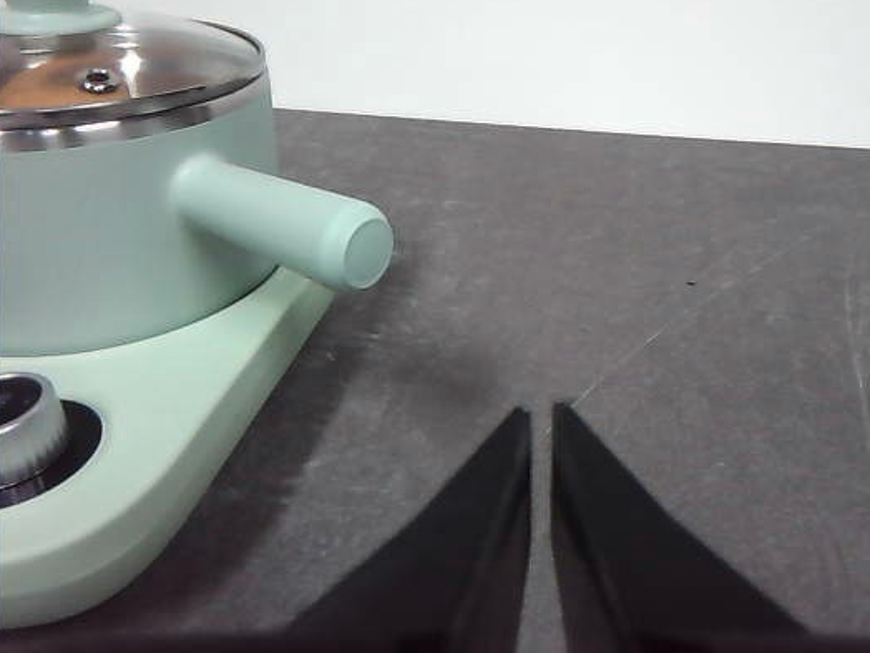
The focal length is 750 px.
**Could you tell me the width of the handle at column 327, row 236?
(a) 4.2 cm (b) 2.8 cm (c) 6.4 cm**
(b)

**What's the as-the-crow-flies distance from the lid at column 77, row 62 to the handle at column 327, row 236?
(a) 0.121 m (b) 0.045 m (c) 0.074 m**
(a)

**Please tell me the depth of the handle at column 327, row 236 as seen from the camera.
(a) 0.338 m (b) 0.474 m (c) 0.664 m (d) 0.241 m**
(d)

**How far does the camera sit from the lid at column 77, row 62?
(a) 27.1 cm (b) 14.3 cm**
(a)

